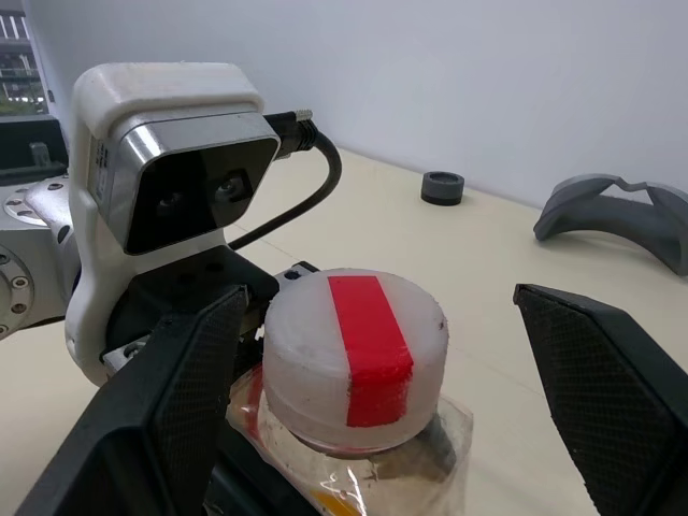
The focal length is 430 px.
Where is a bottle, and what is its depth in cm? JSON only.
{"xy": [342, 407], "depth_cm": 8.7}
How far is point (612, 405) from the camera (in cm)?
6.8
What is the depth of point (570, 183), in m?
0.495
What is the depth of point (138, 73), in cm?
10.4
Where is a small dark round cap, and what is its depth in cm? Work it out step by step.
Location: (443, 187)
Edge pixels: (423, 186), (462, 191)
Size in the image = √((462 - 423)² + (191 - 186)²) = 39 px
Physical size ≈ 5.7 cm
Depth = focal length · physical size / size in the image = 430 · 5.7 / 39 = 62.8 cm
